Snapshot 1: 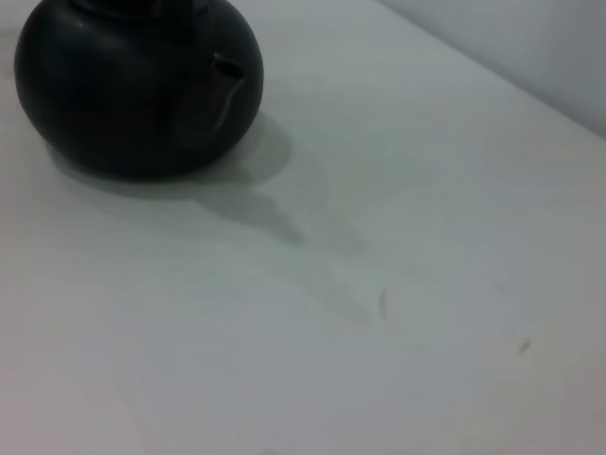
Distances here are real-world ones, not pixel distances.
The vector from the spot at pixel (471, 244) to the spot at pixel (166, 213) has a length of 6.1 in.
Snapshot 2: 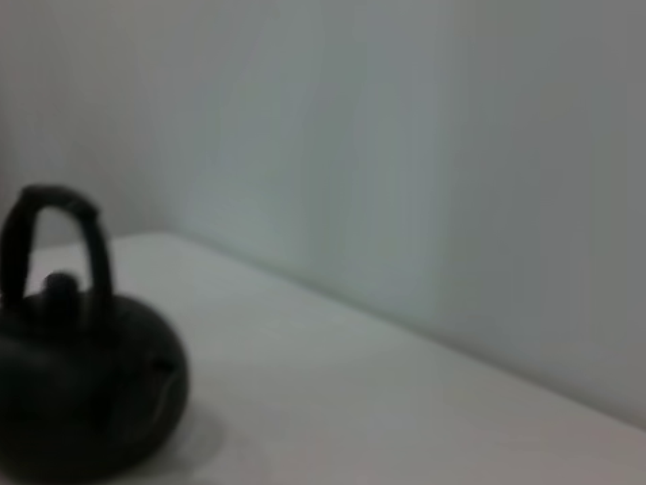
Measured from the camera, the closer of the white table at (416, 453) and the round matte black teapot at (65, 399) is the round matte black teapot.
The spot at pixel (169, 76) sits 32.6 in from the camera.
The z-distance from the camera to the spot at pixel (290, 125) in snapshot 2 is 27.7 in.
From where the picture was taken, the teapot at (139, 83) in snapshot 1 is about 13.7 in away.
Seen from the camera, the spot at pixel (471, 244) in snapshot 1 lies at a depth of 14.8 in.
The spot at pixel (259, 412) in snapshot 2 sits 20.4 in from the camera.
